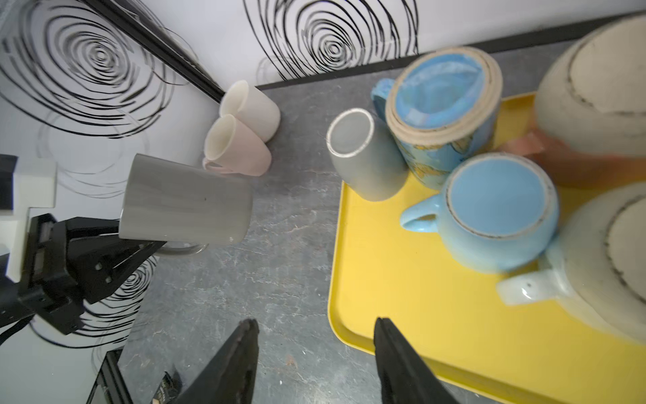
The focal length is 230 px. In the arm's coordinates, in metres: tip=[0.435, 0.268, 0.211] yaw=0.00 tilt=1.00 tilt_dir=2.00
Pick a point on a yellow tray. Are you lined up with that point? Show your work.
Yellow tray: pixel (521, 354)
Spot straight below the gripper: (411, 313)
Offset right in the image: about 0.086 m
Offset up in the image: about -0.029 m
Image right, in the arm's axes = (cos(yaw), sin(yaw)) = (cos(0.00), sin(0.00)) = (1.000, 0.000)
Image up, in the arm's axes = (-sin(yaw), cos(yaw)) = (0.000, 1.000)
Move = offset right * image right + offset up * image up = 0.086 * (1.000, 0.000) + (-0.029) * (0.000, 1.000) = (0.086, -0.029) m
Target = tip + move = (0.435, 0.268) + (0.086, -0.029) = (0.521, 0.239) m
Length of the move = sqrt(0.086^2 + (-0.029)^2) = 0.091 m
Lined up (within 0.02 m)? 0.091 >= 0.02, so no
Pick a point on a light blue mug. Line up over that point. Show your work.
Light blue mug: pixel (494, 208)
Spot straight below the gripper: (411, 313)
Offset right in the image: about 0.084 m
Offset up in the image: about 0.062 m
Image right, in the arm's axes = (cos(yaw), sin(yaw)) = (cos(0.00), sin(0.00)) = (1.000, 0.000)
Image up, in the arm's axes = (-sin(yaw), cos(yaw)) = (0.000, 1.000)
Move = offset right * image right + offset up * image up = 0.084 * (1.000, 0.000) + 0.062 * (0.000, 1.000) = (0.084, 0.062) m
Target = tip + move = (0.435, 0.268) + (0.084, 0.062) = (0.519, 0.330) m
Length of the move = sqrt(0.084^2 + 0.062^2) = 0.104 m
Lined up to begin with (within 0.02 m)? 0.104 >= 0.02, so no
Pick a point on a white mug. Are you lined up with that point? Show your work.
White mug: pixel (245, 103)
Spot straight below the gripper: (411, 313)
Offset right in the image: about -0.210 m
Offset up in the image: about 0.318 m
Image right, in the arm's axes = (cos(yaw), sin(yaw)) = (cos(0.00), sin(0.00)) = (1.000, 0.000)
Image up, in the arm's axes = (-sin(yaw), cos(yaw)) = (0.000, 1.000)
Move = offset right * image right + offset up * image up = -0.210 * (1.000, 0.000) + 0.318 * (0.000, 1.000) = (-0.210, 0.318) m
Target = tip + move = (0.435, 0.268) + (-0.210, 0.318) = (0.225, 0.586) m
Length of the move = sqrt((-0.210)^2 + 0.318^2) = 0.381 m
Lined up (within 0.02 m)? 0.381 >= 0.02, so no
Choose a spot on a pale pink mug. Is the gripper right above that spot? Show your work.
Pale pink mug: pixel (234, 149)
Spot straight below the gripper: (411, 313)
Offset right in the image: about -0.220 m
Offset up in the image: about 0.228 m
Image right, in the arm's axes = (cos(yaw), sin(yaw)) = (cos(0.00), sin(0.00)) = (1.000, 0.000)
Image up, in the arm's axes = (-sin(yaw), cos(yaw)) = (0.000, 1.000)
Move = offset right * image right + offset up * image up = -0.220 * (1.000, 0.000) + 0.228 * (0.000, 1.000) = (-0.220, 0.228) m
Target = tip + move = (0.435, 0.268) + (-0.220, 0.228) = (0.215, 0.496) m
Length of the move = sqrt((-0.220)^2 + 0.228^2) = 0.317 m
Lined up (within 0.02 m)? 0.317 >= 0.02, so no
